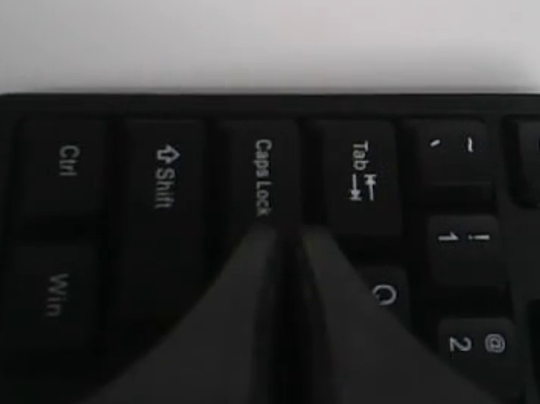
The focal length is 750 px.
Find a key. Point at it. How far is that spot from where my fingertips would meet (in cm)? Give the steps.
Where the fingertips would meet: pixel (286, 318), depth ≈ 12.0 cm
Key: pixel (162, 265), depth ≈ 13.6 cm
Forward = object depth − fingertip depth = 13.6 − 12.0 = 1.6 cm
Right of the fingertips ≈ -2.2 cm
Down from the fingertips ≈ -0.5 cm
Straight-line distance = √(forward² + right² + down²) = √(1.6² + (-2.2)² + (-0.5)²) = 2.8 cm
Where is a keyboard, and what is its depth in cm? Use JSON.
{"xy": [87, 214], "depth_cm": 13.9}
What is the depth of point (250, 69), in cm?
17.4
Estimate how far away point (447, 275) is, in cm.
13.9
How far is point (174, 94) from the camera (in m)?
0.154
